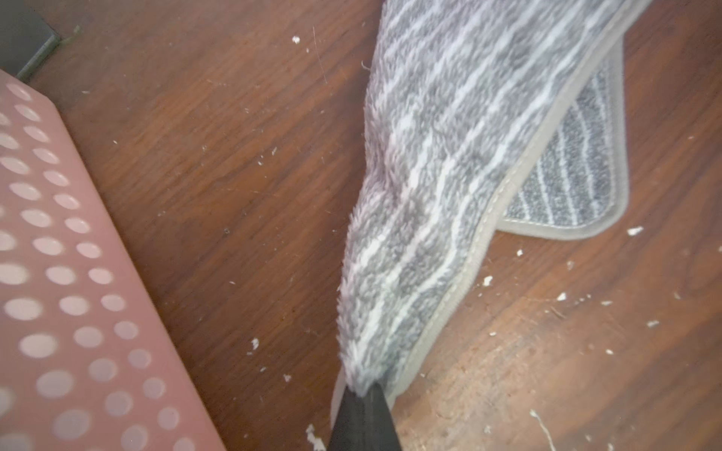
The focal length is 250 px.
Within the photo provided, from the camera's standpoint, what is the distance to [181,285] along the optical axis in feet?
0.47

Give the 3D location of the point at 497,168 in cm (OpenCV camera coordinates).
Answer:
(5.8, -2.5, 10.6)

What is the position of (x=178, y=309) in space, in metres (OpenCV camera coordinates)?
(-0.102, 0.040, 0.142)

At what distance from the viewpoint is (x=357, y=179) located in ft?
0.49

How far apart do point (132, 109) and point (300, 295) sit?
0.17 m

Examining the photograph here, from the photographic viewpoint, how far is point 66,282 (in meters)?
0.11

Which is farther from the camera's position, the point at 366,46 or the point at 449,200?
the point at 366,46

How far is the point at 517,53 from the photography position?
0.11 meters

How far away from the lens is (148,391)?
106 millimetres

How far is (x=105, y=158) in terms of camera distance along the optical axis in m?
0.16

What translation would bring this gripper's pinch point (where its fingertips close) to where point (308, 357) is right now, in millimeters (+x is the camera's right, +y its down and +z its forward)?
(-28, 12, 39)

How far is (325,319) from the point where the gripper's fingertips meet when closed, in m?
0.05

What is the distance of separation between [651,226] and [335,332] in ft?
0.57

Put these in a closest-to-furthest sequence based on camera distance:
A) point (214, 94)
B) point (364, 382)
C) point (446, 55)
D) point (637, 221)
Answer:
point (364, 382) → point (446, 55) → point (637, 221) → point (214, 94)

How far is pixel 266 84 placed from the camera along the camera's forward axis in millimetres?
167

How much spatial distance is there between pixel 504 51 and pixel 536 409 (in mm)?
158

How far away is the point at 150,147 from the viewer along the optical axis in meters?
0.16

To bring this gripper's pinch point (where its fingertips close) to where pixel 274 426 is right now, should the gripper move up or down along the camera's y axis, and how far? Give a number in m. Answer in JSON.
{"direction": "down", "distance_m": 0.042}

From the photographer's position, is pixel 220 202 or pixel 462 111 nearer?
pixel 462 111

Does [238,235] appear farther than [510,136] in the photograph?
Yes

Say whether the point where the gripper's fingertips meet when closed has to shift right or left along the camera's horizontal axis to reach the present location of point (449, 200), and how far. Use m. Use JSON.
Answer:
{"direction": "right", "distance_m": 0.036}

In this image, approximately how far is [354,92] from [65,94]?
20.0cm

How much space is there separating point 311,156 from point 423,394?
139mm

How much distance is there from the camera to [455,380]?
5.10 inches

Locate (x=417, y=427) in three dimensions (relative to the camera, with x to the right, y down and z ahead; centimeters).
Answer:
(2.8, 9.1, 12.6)

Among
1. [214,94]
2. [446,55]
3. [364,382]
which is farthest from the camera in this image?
[214,94]

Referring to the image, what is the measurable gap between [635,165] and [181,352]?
0.26 m
